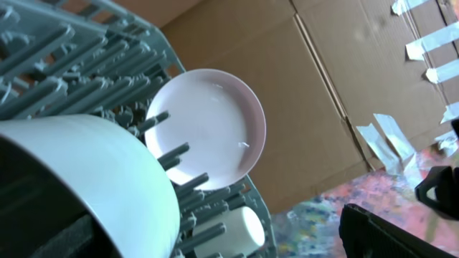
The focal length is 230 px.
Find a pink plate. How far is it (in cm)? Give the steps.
Position in the image: (216, 121)
Edges: (172, 80), (241, 178)
Apparent size = √((241 - 172)² + (178 - 80)²) = 120 px
Physical size ≈ 18.5 cm
Depth = focal length · physical size / apparent size = 230 · 18.5 / 120 = 35.5 cm
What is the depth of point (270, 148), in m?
0.83
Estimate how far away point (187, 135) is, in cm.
36.3
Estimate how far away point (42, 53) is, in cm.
20.7
